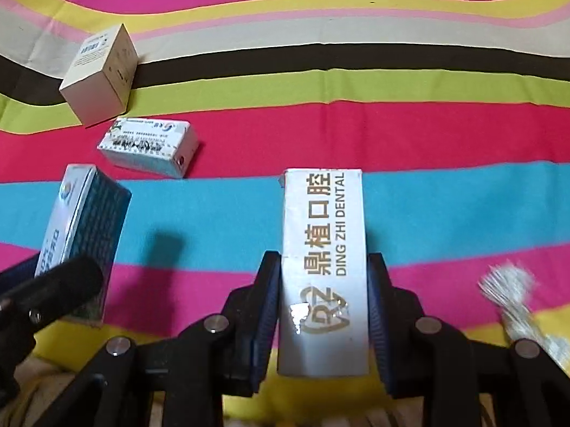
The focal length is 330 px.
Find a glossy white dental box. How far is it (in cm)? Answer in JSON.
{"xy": [323, 271], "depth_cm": 10.6}
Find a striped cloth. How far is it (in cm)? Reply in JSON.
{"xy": [428, 109], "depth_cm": 24.3}
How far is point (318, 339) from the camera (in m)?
0.097
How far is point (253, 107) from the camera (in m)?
0.251
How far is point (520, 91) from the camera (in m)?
0.257
